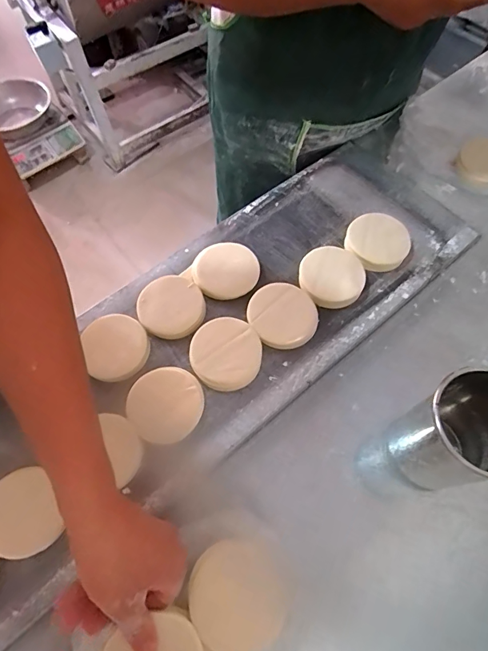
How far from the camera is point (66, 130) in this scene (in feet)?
5.729

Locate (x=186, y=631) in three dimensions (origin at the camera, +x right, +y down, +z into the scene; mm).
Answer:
(-52, 272, 360)

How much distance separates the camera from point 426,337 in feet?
1.773

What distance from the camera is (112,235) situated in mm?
1716

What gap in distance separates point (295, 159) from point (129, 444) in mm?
511

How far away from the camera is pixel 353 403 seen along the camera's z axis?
1.639 ft

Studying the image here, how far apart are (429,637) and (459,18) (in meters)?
1.579

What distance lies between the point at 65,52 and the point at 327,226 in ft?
4.558

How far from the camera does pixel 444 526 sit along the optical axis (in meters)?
0.445

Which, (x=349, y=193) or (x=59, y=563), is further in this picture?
(x=349, y=193)

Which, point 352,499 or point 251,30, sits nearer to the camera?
point 352,499

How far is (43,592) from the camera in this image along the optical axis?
0.410 metres

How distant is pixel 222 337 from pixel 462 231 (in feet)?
1.295

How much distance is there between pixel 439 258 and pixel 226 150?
409mm

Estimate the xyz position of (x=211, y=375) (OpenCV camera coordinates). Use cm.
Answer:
(-3.8, 5.9, 47.9)

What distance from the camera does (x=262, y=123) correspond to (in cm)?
63.7

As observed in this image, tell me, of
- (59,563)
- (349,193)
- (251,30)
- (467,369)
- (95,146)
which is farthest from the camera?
(95,146)

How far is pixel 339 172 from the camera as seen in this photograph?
66.0cm

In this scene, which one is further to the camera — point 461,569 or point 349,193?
point 349,193

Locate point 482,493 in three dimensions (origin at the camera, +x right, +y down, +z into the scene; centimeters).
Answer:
(27.0, 19.0, 45.7)

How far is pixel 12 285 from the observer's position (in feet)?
0.998

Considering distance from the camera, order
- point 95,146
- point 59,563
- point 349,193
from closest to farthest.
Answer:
point 59,563 → point 349,193 → point 95,146

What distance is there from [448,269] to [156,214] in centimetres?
139.0
